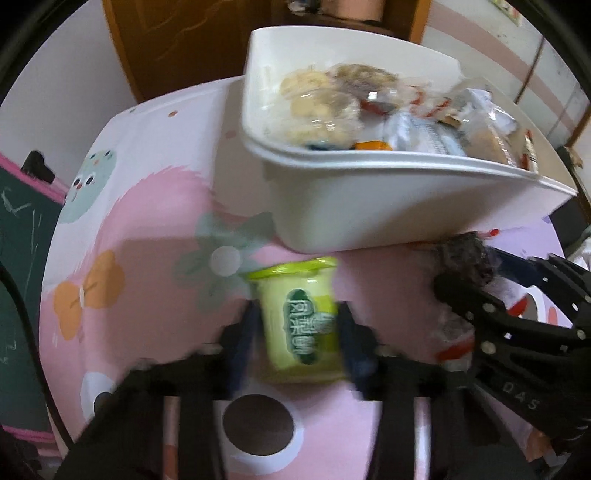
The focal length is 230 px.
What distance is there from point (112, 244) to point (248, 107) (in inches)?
6.28

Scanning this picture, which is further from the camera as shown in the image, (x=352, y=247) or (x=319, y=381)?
(x=352, y=247)

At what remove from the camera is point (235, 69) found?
932 mm

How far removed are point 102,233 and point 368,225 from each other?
8.24 inches

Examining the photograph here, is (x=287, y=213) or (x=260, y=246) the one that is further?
(x=260, y=246)

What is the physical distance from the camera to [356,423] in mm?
97

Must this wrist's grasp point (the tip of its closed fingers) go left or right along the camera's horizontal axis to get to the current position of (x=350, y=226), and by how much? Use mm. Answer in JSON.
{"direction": "right", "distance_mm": 26}

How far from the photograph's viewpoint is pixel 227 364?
75 millimetres

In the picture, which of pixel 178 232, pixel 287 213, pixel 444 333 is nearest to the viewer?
pixel 287 213

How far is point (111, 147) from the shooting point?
0.201 m

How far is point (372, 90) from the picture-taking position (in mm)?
115

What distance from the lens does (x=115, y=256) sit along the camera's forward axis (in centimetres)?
13.9

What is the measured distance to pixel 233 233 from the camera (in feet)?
0.480

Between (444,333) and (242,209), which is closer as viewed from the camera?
(444,333)

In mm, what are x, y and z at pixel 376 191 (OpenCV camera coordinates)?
(29, -21, 75)

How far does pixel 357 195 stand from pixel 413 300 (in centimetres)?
8.9

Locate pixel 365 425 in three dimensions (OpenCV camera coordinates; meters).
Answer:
(0.041, 0.099, 0.096)

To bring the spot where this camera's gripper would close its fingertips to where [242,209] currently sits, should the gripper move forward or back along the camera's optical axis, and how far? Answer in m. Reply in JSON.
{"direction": "forward", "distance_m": 0.023}

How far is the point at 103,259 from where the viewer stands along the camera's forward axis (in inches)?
5.42

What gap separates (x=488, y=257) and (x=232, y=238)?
18.1cm

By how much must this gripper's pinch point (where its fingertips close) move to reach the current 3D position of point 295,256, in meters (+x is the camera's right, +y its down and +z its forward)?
(0.001, -0.031, 0.008)

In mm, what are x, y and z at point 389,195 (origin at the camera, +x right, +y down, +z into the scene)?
(36, -21, 79)

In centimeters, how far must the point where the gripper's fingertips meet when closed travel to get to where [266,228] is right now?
5.5

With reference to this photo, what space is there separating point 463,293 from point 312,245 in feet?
0.292

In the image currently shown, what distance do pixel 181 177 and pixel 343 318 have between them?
16.6 cm

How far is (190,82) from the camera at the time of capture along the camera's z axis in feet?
3.065

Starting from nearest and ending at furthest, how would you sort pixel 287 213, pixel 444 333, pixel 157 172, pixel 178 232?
1. pixel 287 213
2. pixel 444 333
3. pixel 178 232
4. pixel 157 172
